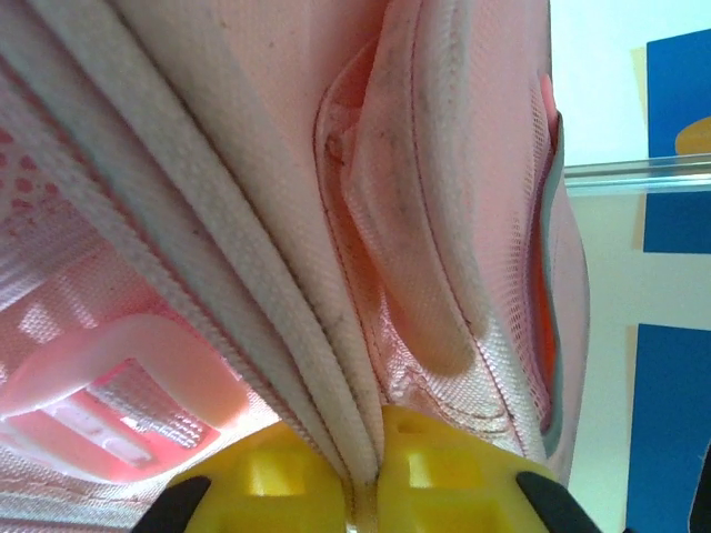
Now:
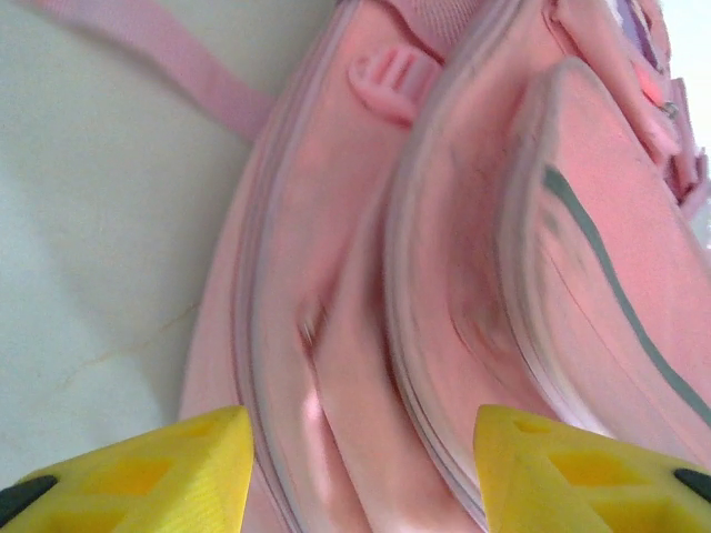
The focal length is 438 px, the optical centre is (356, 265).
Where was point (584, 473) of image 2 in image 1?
on the gripper
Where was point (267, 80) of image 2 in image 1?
out of view
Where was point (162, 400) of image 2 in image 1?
out of view
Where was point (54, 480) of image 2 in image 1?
on the gripper
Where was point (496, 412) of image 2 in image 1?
on the gripper
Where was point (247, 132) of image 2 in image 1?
out of view
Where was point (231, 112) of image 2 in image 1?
out of view
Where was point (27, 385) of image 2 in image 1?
out of view
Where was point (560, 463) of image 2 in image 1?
on the gripper
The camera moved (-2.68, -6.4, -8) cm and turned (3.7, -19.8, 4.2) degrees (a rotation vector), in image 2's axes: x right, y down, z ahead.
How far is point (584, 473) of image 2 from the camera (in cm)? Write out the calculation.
In image 1: it moves with the camera, so can't triangulate
Depth by eye: about 7.1 cm
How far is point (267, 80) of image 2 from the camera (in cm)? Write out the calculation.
In image 1: out of view, so can't triangulate
Depth by eye: about 22.2 cm
